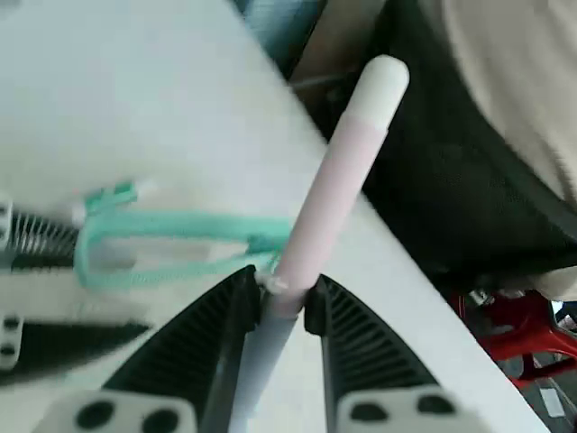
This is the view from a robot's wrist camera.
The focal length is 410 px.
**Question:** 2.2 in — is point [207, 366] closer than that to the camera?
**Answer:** no

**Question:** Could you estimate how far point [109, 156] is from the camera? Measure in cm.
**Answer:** 42.3 cm

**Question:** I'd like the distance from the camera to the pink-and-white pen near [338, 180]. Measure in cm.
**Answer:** 12.3 cm

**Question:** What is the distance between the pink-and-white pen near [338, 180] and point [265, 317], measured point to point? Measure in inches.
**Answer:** 2.0 in

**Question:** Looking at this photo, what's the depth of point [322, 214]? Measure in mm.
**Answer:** 125 mm

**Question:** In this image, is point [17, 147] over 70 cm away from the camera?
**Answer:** no

